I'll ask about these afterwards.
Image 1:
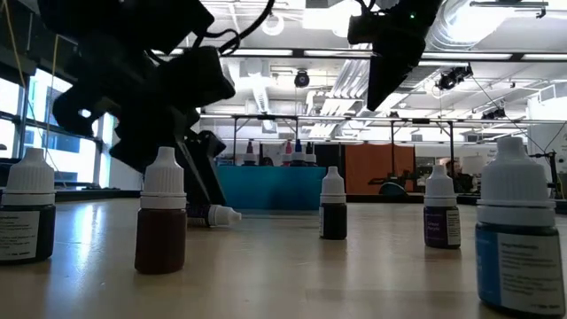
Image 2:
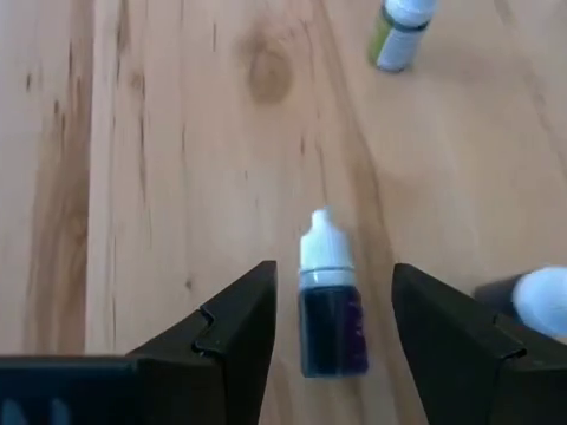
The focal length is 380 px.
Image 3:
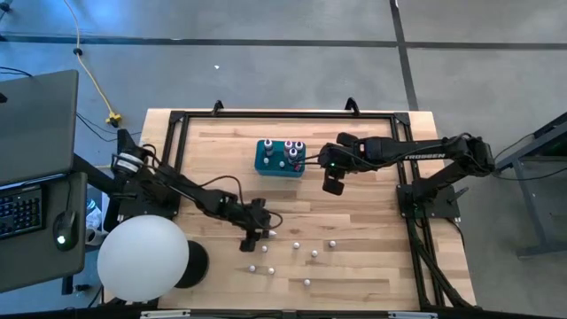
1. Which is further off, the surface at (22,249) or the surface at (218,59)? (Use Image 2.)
The surface at (218,59).
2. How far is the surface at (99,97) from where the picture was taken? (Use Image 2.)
~0.143 metres.
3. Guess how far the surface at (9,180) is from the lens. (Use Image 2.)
~0.130 metres.
